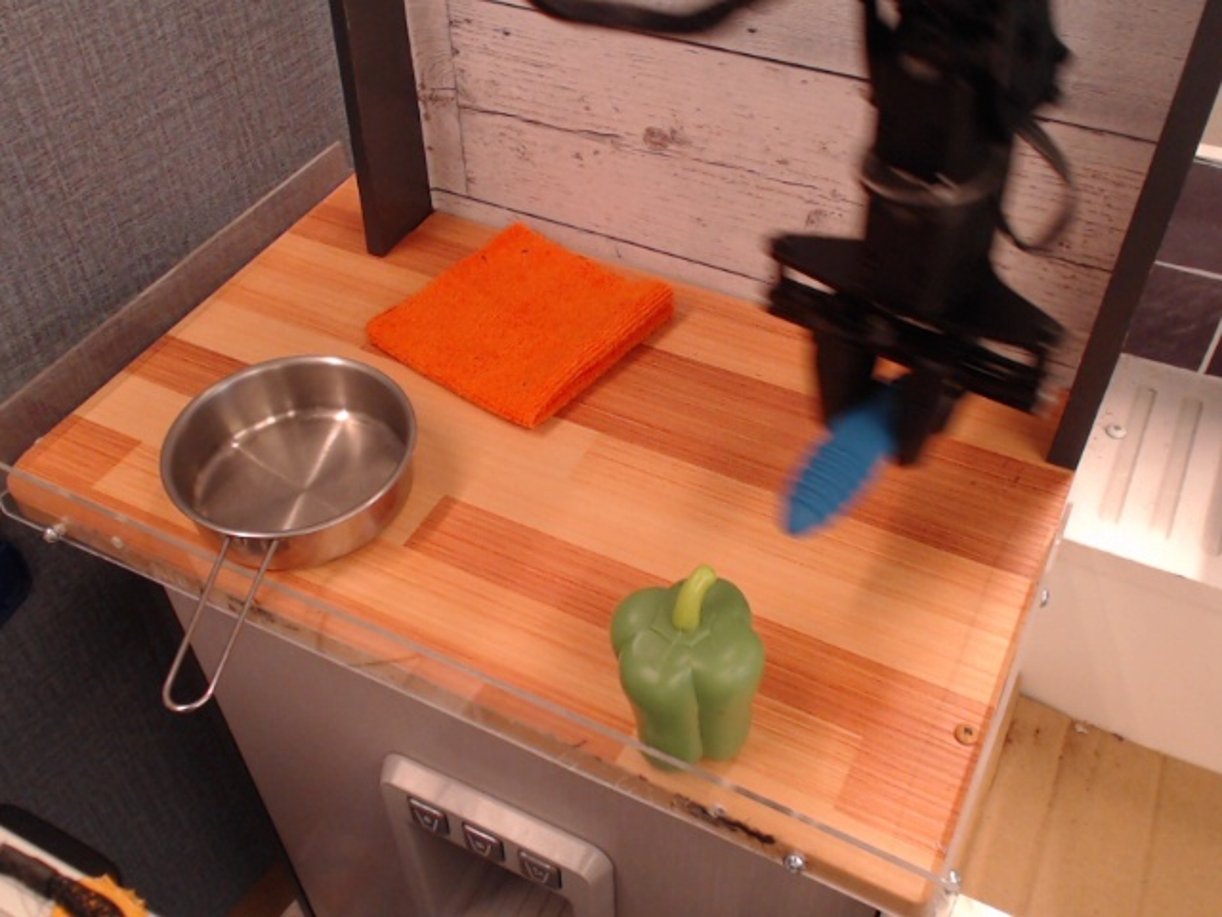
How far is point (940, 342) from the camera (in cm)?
37.6
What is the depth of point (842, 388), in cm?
40.3
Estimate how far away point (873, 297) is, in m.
0.373
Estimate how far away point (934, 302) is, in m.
0.362
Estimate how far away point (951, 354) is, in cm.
37.3
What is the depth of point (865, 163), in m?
0.346
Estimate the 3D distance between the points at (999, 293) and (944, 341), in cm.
2.3
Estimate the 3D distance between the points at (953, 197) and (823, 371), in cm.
8.8
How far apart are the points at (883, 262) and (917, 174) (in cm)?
3.4
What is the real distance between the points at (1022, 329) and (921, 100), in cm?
8.1
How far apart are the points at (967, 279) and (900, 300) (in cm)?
2.7
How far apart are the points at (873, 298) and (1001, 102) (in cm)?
7.8
